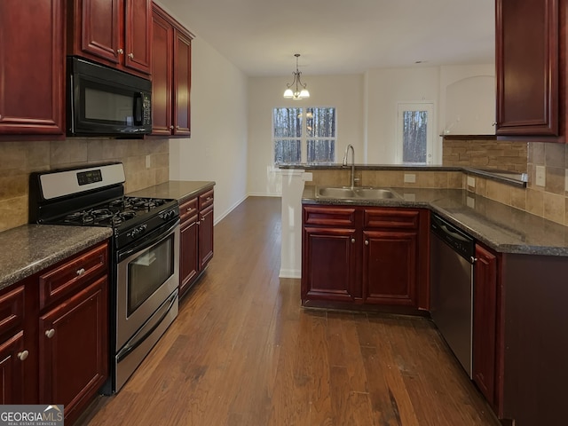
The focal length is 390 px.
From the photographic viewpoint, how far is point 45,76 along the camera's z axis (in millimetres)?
1731

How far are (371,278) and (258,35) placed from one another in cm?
403

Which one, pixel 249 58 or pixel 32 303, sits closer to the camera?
pixel 32 303

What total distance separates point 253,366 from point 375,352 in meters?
0.79

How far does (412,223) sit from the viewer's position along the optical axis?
111 inches

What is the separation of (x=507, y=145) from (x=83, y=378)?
25.3 ft

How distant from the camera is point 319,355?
2453mm

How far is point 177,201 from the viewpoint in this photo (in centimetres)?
281

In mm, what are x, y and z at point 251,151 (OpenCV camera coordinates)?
(-778, -1481, 9352)

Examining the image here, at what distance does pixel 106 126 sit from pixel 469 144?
22.9ft

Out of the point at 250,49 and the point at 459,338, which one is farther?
the point at 250,49

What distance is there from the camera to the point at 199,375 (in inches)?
87.4

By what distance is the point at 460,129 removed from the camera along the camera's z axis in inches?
302

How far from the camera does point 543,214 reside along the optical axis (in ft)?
7.34

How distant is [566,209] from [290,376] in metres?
1.73

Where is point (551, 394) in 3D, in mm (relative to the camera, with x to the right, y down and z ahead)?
(1157, 785, 1685)

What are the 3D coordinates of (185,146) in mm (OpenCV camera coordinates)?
(-1263, -844, 4973)

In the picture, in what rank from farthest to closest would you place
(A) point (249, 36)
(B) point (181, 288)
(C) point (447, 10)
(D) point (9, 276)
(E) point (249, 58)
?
(E) point (249, 58) > (A) point (249, 36) > (C) point (447, 10) > (B) point (181, 288) > (D) point (9, 276)

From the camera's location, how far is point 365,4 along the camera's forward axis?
14.0ft

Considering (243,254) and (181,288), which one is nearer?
(181,288)

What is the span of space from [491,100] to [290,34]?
4475 mm

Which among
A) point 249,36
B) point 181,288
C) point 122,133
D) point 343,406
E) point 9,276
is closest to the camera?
point 9,276

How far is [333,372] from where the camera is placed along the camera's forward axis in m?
2.27
